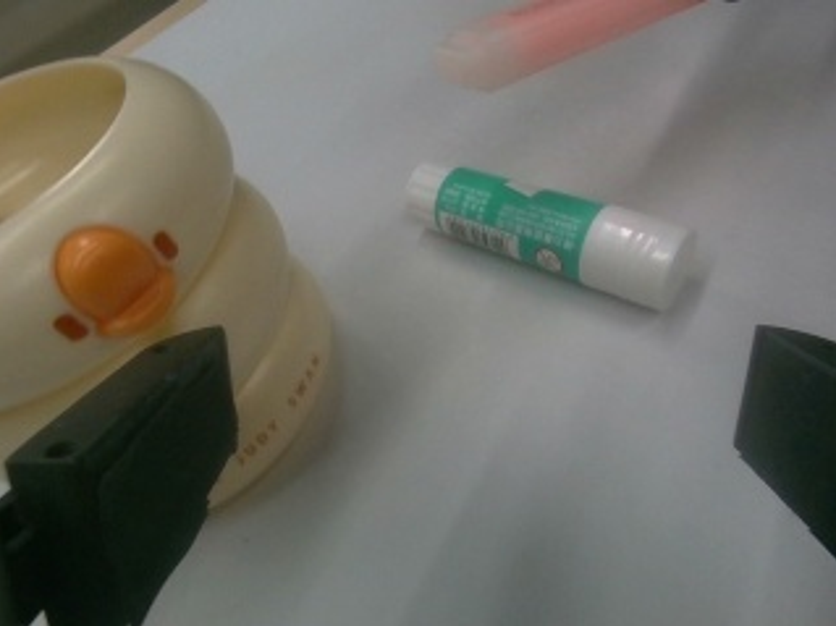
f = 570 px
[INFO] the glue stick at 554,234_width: 25 mm.
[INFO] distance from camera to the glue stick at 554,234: 174 mm.
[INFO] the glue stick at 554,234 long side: 101 mm.
